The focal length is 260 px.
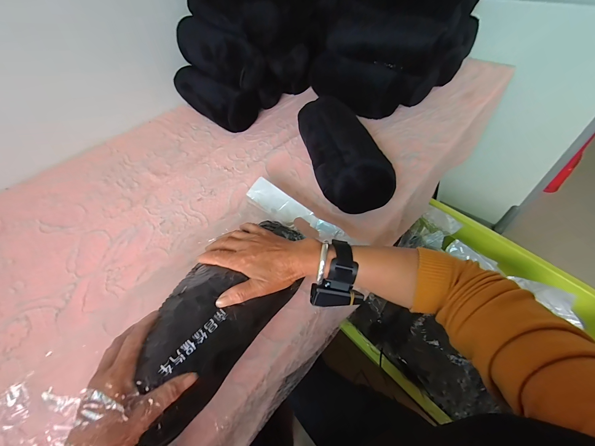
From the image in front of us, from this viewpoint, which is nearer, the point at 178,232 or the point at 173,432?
the point at 173,432

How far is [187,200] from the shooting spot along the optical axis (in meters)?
0.597

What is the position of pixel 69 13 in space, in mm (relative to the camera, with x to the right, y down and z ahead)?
(-623, -572, 717)

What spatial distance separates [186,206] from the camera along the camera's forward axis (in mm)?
586

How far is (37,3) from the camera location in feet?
2.202

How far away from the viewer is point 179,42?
77.6 cm

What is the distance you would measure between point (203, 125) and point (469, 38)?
91.3 cm

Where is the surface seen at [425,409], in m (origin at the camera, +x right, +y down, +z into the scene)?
(0.272, 0.397, 0.558)

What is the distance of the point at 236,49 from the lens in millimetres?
646

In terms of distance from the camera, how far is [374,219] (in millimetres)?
529

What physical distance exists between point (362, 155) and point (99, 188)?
0.625 meters

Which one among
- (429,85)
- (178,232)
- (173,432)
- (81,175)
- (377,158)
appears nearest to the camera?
(173,432)

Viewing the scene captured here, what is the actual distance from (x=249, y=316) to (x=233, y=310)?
22 millimetres

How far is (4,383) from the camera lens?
0.381 m

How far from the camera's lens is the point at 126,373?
268mm

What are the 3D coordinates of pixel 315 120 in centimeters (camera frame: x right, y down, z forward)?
(3.8, -22.0, 56.5)

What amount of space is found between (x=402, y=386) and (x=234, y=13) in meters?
0.969

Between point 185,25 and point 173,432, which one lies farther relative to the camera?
point 185,25

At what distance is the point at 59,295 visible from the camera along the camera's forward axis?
0.466 metres

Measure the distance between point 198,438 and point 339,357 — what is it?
0.424m

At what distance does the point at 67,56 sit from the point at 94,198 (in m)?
0.485

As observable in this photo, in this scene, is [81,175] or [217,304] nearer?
[217,304]

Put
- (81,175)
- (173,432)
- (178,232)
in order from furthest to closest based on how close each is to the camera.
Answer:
(81,175), (178,232), (173,432)
